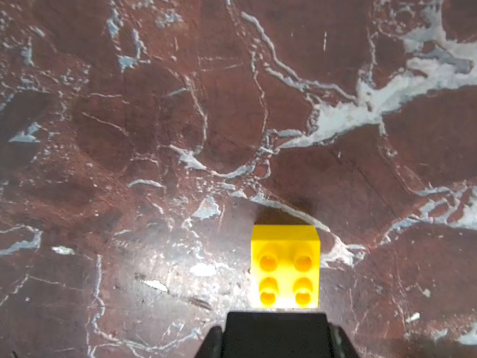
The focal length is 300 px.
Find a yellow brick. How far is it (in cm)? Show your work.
Pixel: (285, 266)
Opposite edges: (250, 266), (320, 267)
Apparent size = √((320 - 250)² + (267 - 266)²) = 70 px
True size ≈ 3.3 cm
Depth = focal length × true size / apparent size = 300 × 3.3 / 70 = 14.1 cm
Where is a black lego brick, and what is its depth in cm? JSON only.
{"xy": [277, 350], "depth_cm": 8.1}
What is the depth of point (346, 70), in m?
0.14
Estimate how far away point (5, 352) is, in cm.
16.6
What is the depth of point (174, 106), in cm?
14.2
